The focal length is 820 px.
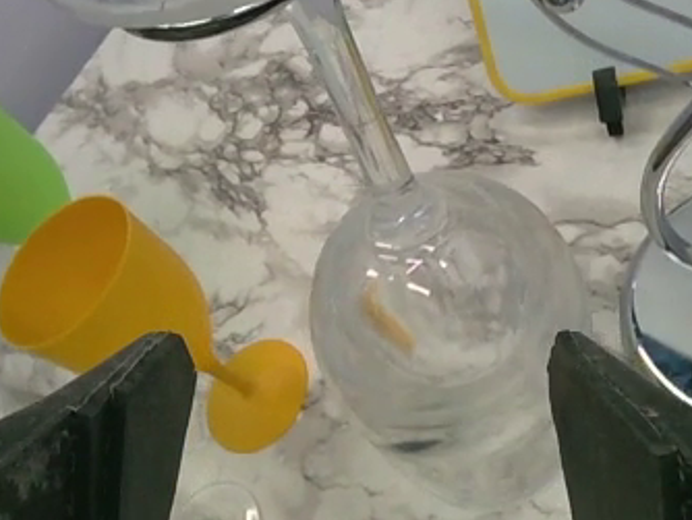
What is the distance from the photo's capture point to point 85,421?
103 mm

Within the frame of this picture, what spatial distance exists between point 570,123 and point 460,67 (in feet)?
0.357

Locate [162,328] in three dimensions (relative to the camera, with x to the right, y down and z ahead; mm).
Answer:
(-89, 33, 406)

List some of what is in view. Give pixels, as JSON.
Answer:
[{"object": "clear wine glass", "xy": [434, 301]}]

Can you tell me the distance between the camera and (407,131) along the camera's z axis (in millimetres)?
568

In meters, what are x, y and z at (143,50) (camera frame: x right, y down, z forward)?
(-0.199, -0.207, 0.812)

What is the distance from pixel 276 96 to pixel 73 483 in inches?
23.09

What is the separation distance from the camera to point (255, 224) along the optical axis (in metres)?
0.596

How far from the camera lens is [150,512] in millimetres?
128

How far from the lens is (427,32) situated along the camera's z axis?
0.610 meters

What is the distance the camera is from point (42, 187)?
54.9 cm

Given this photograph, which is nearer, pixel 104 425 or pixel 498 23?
pixel 104 425

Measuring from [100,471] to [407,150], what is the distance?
0.469 metres

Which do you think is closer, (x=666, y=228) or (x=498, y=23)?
(x=666, y=228)

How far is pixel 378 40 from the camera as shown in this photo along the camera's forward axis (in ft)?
2.089

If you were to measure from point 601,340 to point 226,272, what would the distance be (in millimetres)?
278

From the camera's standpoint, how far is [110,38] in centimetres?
85.9
